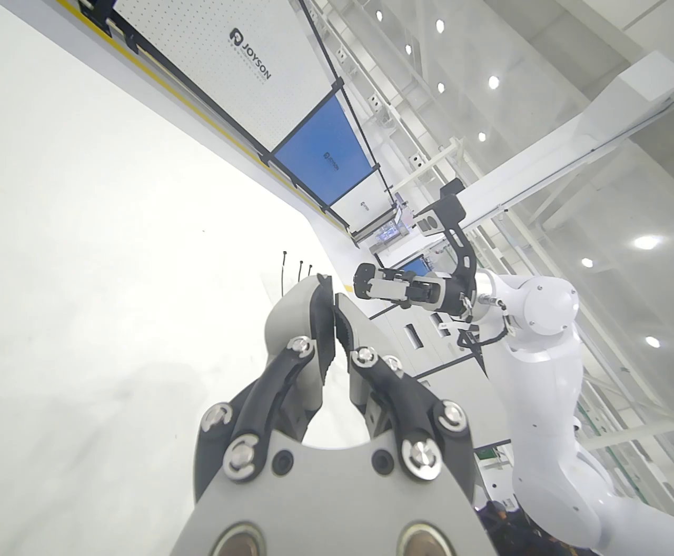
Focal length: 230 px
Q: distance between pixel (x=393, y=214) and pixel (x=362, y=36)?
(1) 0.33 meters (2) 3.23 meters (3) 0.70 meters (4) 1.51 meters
2
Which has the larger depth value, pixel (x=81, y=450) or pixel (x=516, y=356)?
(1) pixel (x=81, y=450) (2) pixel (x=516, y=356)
2
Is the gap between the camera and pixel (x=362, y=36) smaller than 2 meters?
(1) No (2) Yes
1
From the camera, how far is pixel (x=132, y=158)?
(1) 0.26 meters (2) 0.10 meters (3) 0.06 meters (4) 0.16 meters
1
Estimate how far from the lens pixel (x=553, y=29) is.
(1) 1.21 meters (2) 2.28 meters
2
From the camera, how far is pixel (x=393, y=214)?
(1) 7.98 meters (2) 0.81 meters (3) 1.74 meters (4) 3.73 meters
4
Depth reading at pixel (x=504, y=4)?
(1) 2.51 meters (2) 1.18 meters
1
